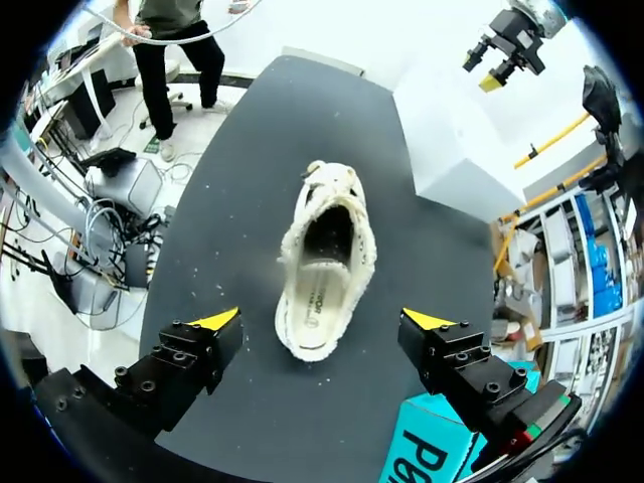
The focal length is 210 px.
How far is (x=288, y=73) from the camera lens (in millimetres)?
411

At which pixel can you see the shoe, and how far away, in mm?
(324, 253), 226 mm

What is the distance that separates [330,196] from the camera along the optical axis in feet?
0.761

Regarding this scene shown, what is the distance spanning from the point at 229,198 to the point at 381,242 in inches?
9.55

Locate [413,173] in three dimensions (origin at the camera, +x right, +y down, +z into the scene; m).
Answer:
(0.192, -0.141, 0.413)

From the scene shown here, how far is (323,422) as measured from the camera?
21.9cm

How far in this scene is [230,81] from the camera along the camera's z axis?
125.7 cm

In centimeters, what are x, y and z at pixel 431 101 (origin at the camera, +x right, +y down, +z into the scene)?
(23.4, -30.1, 34.8)

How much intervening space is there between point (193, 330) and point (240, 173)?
0.274 meters

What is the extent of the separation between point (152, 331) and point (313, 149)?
1.254 feet

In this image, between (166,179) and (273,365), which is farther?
(166,179)

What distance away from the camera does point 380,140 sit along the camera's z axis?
41.5 centimetres

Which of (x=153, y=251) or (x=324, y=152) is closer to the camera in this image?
(x=324, y=152)

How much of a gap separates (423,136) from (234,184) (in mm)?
384

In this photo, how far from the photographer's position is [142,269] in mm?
699

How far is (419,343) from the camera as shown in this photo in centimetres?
8.1

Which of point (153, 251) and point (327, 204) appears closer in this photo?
point (327, 204)

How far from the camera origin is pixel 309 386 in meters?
0.234
